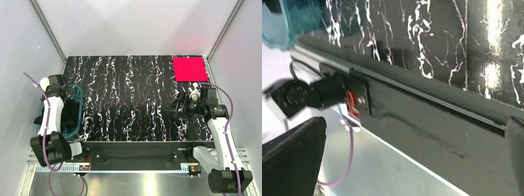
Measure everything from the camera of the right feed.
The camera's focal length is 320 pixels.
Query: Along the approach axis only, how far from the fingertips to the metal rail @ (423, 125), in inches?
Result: 7.2 in.
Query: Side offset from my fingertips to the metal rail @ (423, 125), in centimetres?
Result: Right 1.1 cm.
